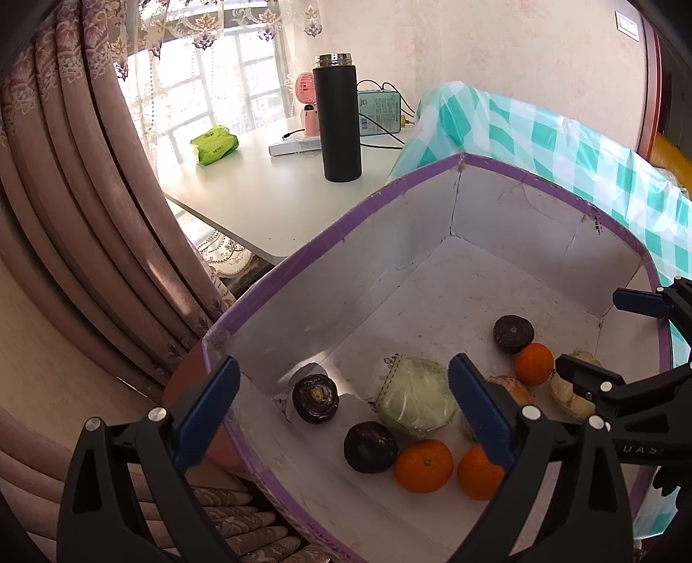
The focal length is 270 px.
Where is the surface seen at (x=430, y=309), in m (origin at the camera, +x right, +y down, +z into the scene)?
(0.088, 0.024, 0.264)

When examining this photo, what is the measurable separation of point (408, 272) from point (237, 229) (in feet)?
0.812

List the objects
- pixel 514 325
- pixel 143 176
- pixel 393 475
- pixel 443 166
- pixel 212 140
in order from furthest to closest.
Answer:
pixel 212 140 > pixel 143 176 > pixel 443 166 > pixel 514 325 > pixel 393 475

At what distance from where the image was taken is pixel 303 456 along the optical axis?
150 millimetres

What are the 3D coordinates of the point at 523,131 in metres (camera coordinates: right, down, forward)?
(0.379, -0.324, 0.401)

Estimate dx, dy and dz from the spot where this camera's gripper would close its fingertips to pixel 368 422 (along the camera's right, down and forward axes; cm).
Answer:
(1.7, 6.3, 4.1)

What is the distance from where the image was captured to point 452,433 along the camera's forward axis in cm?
18.0

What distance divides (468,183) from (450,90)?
0.145m

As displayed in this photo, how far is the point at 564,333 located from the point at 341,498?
0.271m

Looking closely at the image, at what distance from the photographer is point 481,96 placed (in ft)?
1.213

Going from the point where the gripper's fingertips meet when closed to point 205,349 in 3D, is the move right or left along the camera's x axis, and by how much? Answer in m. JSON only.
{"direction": "left", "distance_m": 0.070}

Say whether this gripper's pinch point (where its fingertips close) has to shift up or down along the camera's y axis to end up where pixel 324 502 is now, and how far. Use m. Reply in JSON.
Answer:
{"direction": "down", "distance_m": 0.073}

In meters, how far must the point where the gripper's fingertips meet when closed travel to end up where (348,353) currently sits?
0.115

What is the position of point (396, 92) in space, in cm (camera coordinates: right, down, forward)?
(13.3, -49.7, 55.2)

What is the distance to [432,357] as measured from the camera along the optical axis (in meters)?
0.229

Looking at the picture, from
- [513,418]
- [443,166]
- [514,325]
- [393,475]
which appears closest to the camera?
[513,418]

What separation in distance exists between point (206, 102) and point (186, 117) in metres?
0.099

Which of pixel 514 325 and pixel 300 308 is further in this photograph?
pixel 514 325

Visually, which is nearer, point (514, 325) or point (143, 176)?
point (514, 325)

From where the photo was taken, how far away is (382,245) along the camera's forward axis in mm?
232

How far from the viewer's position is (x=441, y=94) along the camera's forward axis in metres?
0.267

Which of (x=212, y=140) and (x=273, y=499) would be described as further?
(x=212, y=140)

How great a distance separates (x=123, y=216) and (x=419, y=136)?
502mm

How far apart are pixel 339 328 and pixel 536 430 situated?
0.641 ft

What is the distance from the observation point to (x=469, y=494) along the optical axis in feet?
0.418

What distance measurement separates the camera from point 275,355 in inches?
7.15

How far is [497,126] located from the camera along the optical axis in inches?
14.68
